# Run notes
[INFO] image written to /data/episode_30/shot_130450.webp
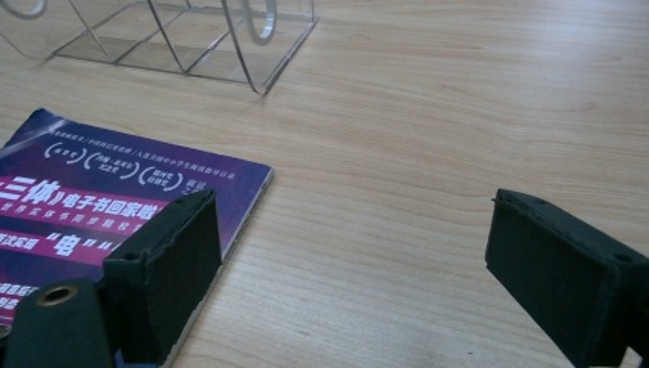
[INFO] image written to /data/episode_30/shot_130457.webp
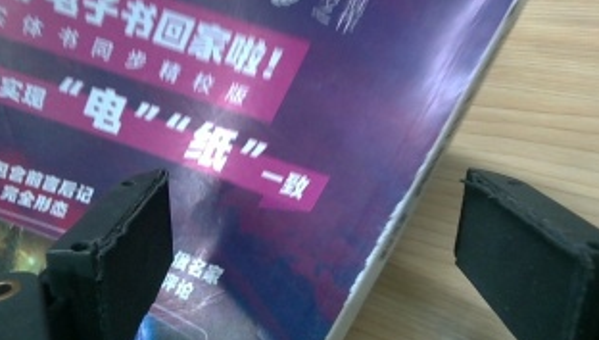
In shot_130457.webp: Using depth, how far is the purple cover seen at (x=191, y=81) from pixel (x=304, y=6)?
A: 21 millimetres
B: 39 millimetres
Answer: B
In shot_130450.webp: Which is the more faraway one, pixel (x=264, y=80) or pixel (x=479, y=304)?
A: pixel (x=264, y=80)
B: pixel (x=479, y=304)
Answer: A
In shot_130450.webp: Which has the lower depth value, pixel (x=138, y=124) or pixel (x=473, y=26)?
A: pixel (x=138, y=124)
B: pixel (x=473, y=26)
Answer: A
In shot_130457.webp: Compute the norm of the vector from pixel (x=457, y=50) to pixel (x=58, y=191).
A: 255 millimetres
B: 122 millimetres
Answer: B
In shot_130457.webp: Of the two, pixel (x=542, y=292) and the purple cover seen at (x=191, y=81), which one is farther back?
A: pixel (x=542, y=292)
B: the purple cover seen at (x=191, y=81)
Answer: B
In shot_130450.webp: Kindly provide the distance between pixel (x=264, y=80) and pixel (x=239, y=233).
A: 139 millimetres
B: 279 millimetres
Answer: A
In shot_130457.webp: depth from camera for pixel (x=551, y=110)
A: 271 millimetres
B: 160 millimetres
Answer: B
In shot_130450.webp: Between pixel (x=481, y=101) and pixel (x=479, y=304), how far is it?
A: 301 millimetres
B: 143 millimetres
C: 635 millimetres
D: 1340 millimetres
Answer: B
